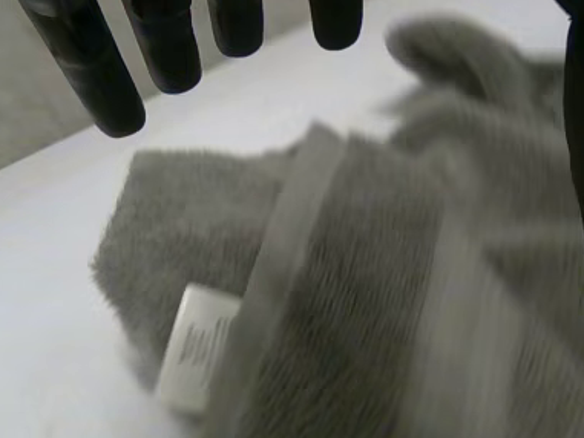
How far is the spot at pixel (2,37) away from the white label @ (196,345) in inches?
23.5
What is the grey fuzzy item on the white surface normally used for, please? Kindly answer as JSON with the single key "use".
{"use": "drying things"}
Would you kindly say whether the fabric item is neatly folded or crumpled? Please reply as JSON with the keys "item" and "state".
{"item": "fabric item", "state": "crumpled"}
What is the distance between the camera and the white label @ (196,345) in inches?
8.8
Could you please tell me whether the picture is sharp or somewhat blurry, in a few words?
Somewhat blurry, especially on the right.
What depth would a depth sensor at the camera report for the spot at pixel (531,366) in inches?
7.6
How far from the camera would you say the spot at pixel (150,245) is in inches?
9.9
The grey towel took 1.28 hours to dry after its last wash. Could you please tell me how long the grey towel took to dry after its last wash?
1.28 hours
